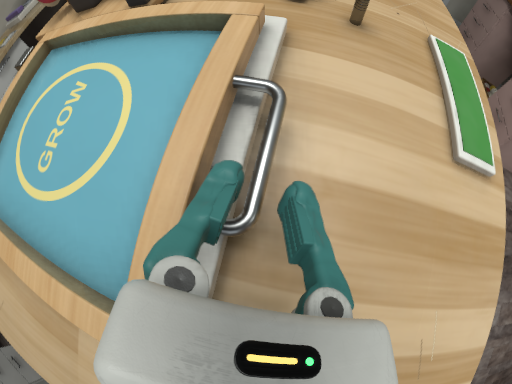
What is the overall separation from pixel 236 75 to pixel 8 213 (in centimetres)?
28.4

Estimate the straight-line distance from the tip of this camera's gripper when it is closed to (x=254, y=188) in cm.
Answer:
0.7

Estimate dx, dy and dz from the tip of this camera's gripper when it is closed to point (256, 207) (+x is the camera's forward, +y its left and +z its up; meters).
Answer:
(0.004, 0.003, -0.010)

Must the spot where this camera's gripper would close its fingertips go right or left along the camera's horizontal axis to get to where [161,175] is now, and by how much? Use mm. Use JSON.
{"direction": "left", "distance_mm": 59}

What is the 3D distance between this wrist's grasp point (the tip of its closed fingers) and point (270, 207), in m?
0.05

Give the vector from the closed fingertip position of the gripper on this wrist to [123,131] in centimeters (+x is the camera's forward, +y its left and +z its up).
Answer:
(4.0, 11.1, 4.8)

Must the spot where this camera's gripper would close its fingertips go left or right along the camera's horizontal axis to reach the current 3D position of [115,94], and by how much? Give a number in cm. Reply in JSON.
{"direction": "left", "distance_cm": 13.3}

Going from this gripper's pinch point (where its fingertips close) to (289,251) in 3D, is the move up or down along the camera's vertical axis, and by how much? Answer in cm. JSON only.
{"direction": "down", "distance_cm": 2.8}

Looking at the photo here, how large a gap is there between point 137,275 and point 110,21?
269mm

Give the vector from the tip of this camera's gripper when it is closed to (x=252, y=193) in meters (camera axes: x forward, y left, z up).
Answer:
(0.006, 0.005, -0.002)

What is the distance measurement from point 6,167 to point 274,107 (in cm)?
32.4

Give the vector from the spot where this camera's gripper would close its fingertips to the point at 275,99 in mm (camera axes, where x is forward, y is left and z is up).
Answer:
(21, -10, 59)

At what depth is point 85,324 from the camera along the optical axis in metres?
0.11

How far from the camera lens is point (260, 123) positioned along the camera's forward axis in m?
0.18

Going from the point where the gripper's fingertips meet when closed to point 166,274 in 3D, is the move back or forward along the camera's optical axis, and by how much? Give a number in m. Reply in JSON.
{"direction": "back", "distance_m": 0.063}

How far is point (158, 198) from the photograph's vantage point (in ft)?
0.41

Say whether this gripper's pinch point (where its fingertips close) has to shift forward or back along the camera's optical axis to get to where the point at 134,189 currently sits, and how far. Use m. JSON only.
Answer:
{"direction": "forward", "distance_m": 0.027}

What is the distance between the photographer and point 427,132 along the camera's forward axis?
0.591 feet

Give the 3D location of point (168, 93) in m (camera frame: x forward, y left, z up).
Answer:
(0.169, 0.072, 0.081)

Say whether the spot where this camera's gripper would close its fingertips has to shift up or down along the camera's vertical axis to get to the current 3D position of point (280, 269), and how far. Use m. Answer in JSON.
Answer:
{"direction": "down", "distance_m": 0.057}
